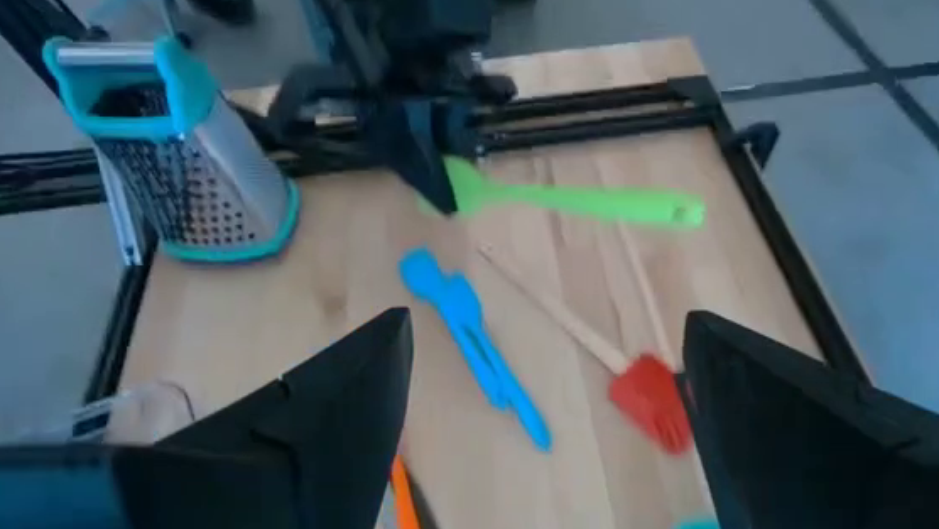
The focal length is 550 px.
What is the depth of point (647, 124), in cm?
72.7
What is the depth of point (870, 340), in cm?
143.3
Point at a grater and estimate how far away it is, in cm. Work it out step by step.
Pixel: (213, 195)
Edges: (108, 43), (256, 257)
Size in the image = √((256 - 108)² + (257 - 43)²) = 260 px
Actual size ≈ 25.0 cm
Distance = focal length × actual size / size in the image = 550 × 25.0 / 260 = 52.9 cm
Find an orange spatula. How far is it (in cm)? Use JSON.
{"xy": [645, 396], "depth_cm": 52.2}
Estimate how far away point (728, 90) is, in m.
2.02
